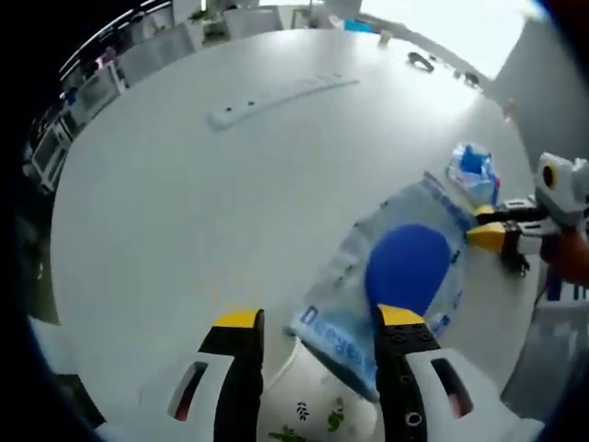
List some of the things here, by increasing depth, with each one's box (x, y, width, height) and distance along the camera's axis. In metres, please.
- blue and white packet: [288, 172, 188, 229], 0.161 m
- white power strip: [209, 73, 150, 57], 0.233 m

